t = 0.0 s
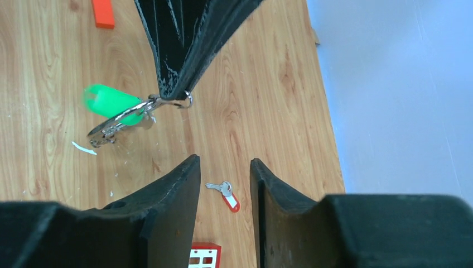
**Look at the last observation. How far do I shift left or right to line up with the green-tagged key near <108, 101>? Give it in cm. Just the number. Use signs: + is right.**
-8.8

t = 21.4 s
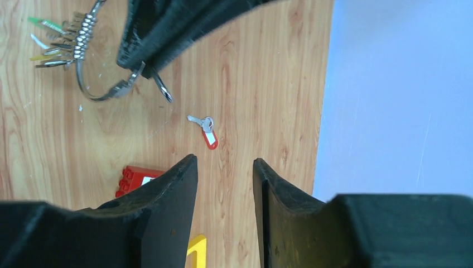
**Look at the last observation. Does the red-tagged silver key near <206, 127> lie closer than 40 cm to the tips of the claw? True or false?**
True

